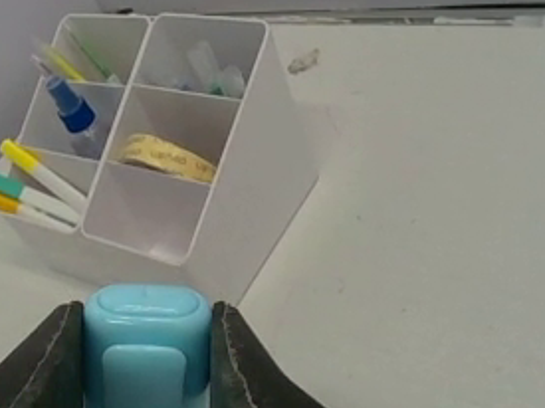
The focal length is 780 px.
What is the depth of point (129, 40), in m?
0.563
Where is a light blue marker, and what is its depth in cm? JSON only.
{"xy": [147, 333], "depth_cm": 13.4}
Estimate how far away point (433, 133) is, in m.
0.547
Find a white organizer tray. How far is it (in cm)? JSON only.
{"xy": [155, 228], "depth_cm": 55.2}
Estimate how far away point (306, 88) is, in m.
0.636
